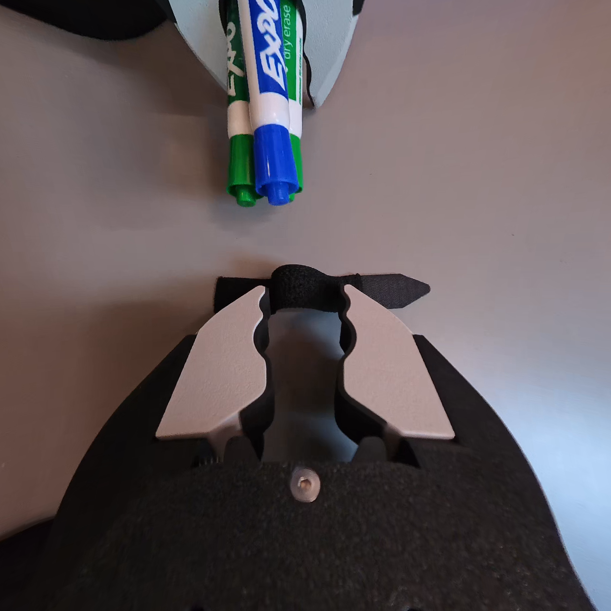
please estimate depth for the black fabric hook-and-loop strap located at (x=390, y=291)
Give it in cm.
15.0
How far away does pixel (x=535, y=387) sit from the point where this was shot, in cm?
14.0
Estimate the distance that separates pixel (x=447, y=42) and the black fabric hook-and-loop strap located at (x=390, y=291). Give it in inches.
7.4
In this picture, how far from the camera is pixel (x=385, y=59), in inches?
7.0
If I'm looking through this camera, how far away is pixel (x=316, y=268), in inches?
6.0
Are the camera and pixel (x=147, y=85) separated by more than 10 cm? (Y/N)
Y
